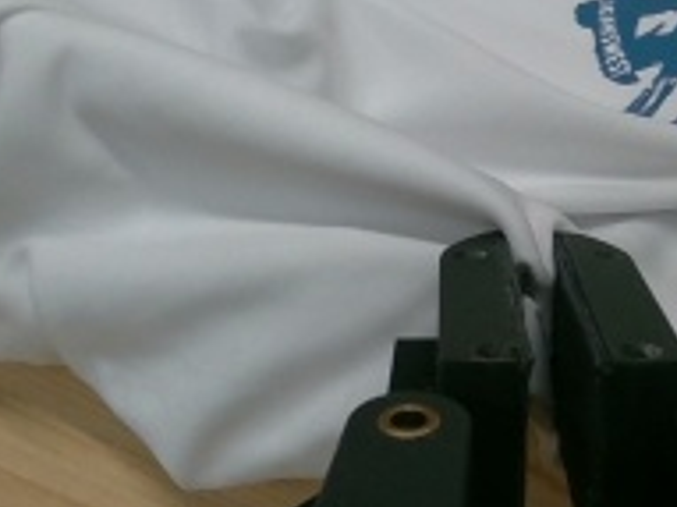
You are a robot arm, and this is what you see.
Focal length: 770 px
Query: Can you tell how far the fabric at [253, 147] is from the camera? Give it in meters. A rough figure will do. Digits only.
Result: 0.12
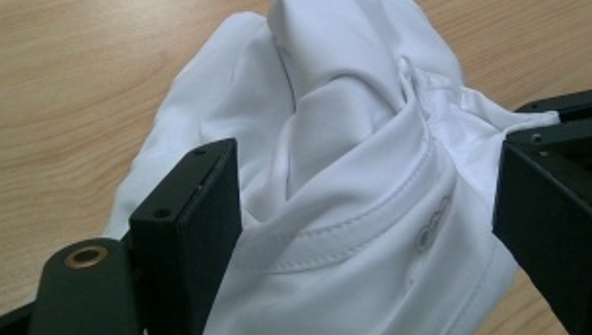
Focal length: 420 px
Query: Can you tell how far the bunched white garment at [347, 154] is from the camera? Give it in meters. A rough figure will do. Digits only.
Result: 0.11
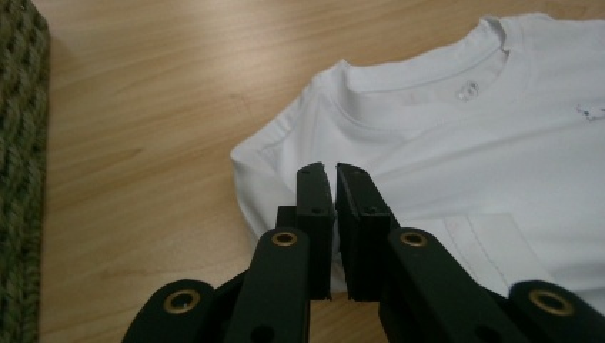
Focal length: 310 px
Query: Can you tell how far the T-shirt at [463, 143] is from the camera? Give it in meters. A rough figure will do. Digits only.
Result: 0.15
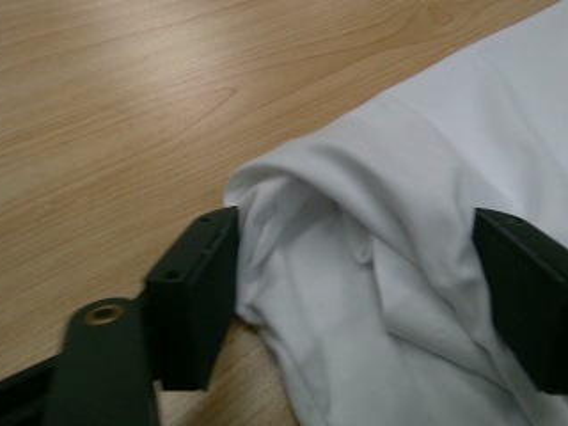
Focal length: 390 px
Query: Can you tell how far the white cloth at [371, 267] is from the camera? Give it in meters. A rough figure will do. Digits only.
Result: 0.09
